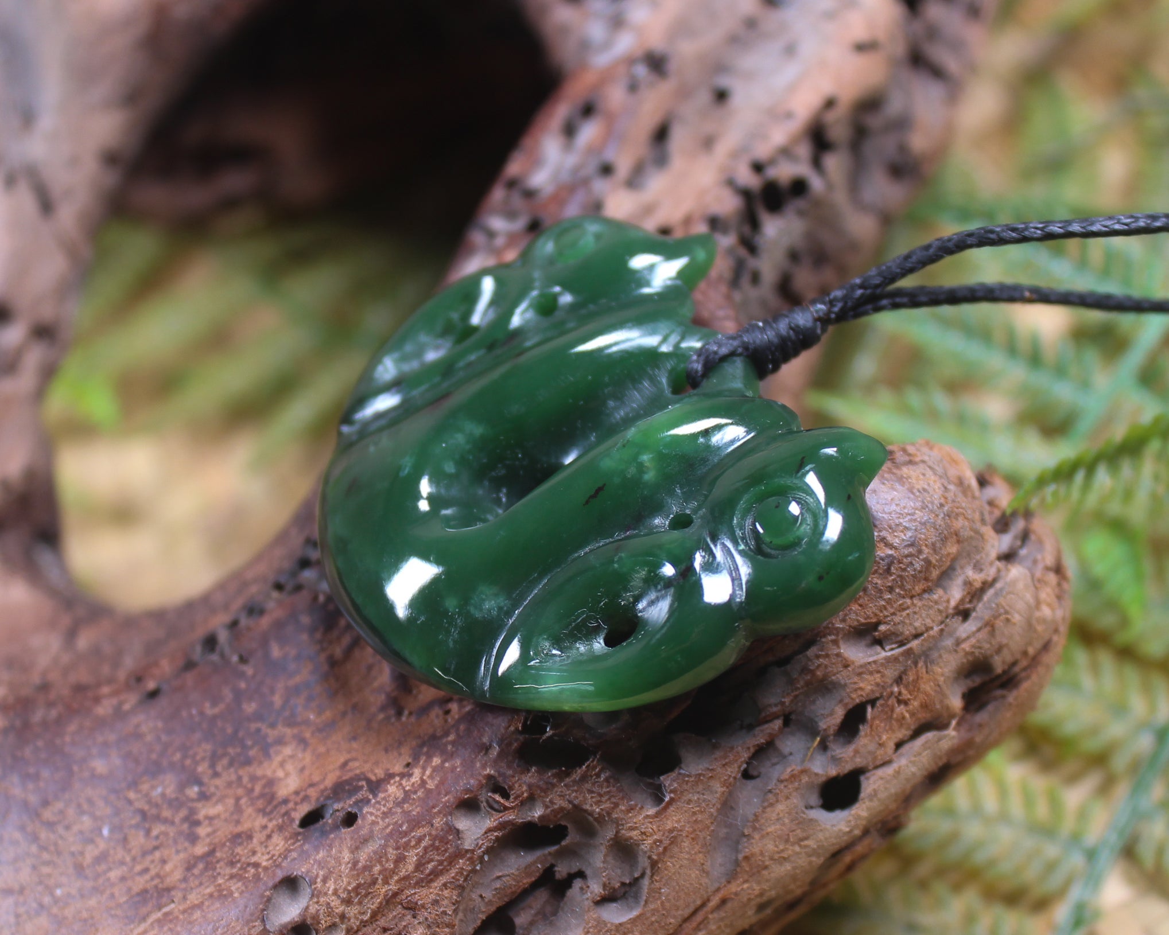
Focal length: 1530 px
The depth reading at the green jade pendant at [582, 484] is 11.3 centimetres.
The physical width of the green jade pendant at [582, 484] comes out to 4.0 centimetres.
